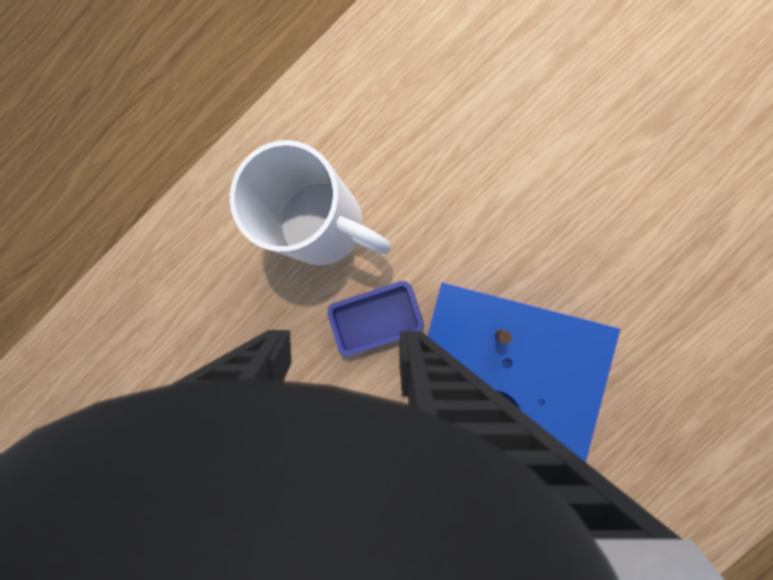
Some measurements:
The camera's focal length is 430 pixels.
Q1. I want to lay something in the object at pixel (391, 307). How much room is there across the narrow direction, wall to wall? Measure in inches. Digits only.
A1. 1.5

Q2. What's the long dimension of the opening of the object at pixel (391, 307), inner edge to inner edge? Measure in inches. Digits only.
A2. 2.6

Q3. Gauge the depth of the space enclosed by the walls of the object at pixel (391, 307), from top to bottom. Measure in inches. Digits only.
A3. 0.5

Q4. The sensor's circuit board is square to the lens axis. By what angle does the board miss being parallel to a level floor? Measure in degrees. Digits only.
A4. 7

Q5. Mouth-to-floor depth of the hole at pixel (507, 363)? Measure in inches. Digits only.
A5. 0.2

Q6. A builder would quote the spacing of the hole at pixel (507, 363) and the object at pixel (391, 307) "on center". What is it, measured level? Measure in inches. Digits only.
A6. 4.1

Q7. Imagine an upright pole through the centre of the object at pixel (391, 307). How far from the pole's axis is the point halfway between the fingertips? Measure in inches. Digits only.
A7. 1.0

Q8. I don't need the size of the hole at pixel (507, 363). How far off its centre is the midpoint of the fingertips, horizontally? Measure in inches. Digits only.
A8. 3.2

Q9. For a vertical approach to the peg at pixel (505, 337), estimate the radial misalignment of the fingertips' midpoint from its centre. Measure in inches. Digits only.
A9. 2.8

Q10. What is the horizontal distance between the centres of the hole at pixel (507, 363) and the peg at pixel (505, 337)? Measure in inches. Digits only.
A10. 0.8

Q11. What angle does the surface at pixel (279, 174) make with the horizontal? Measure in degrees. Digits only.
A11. 90

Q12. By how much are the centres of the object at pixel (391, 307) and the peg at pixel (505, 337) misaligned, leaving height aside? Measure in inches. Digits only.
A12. 3.8

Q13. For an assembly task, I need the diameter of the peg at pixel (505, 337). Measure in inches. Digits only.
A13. 0.3

